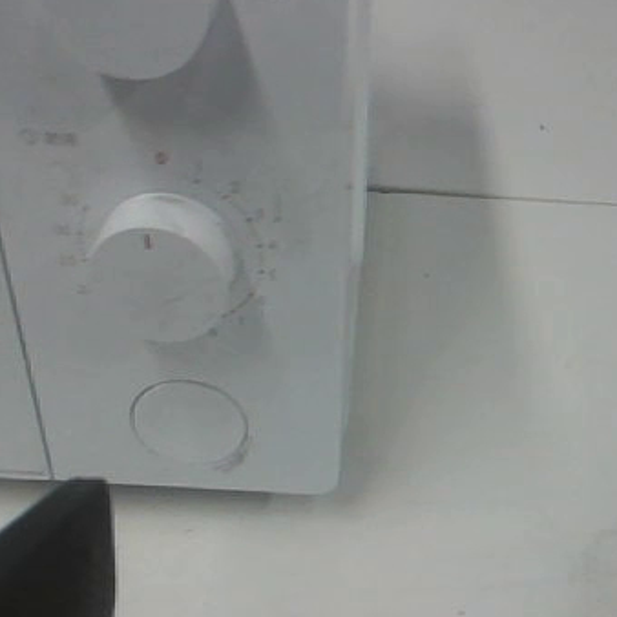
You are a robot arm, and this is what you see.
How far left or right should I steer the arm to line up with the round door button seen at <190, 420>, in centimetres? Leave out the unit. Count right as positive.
-5.5
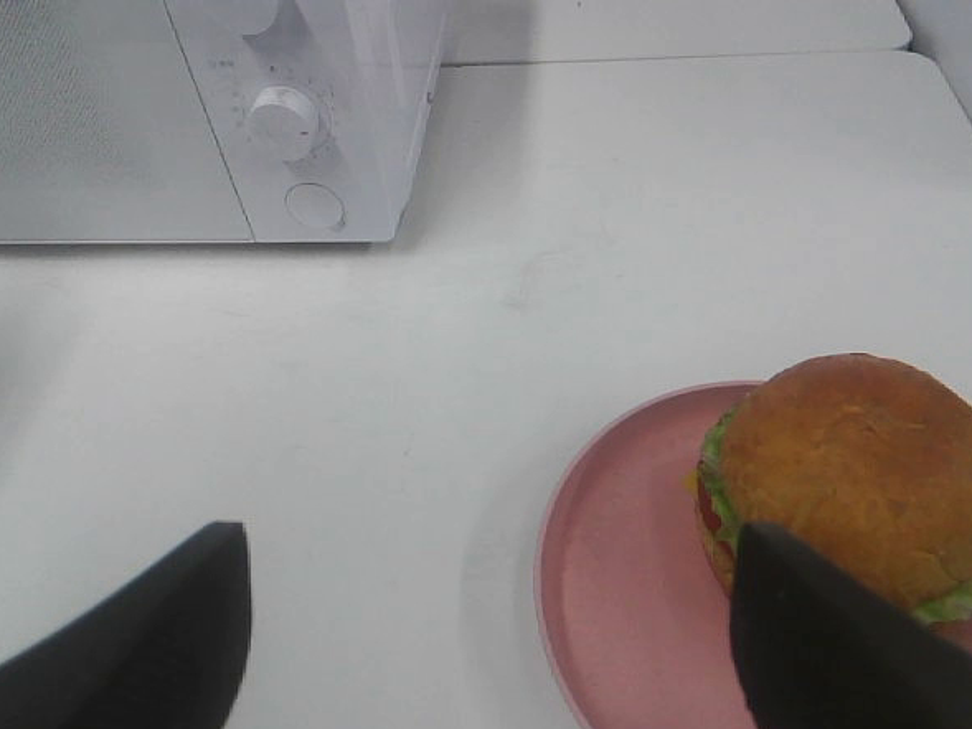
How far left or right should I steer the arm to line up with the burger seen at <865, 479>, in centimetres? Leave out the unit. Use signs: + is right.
13.2
